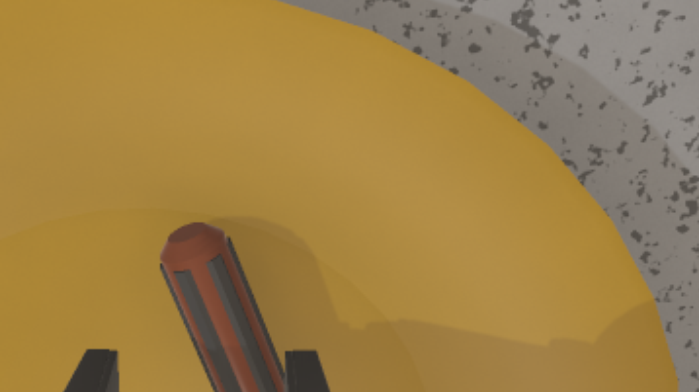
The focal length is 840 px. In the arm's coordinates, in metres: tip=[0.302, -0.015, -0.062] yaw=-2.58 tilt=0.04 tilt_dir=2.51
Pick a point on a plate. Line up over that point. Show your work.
Plate: pixel (47, 227)
Spot straight below the gripper: (203, 364)
Gap right in the image ≈ -0.035 m
Gap up in the image ≈ 0.028 m
Image right, in the arm's axes = (cos(yaw), sin(yaw)) = (cos(-2.58), sin(-2.58)) = (-0.846, -0.533)
Image up, in the arm's axes = (-sin(yaw), cos(yaw)) = (0.533, -0.846)
Move = gap right × image right + gap up × image up = -0.035 × (-0.846, -0.533) + 0.028 × (0.533, -0.846) = (0.045, -0.005) m
Target = tip + move = (0.302, -0.015) + (0.045, -0.005) = (0.347, -0.020) m
Distance to move = √(0.045² + (-0.005)²) = 0.045 m
Lined up before the move (within 0.02 m)? 0.045 ≥ 0.02, so no
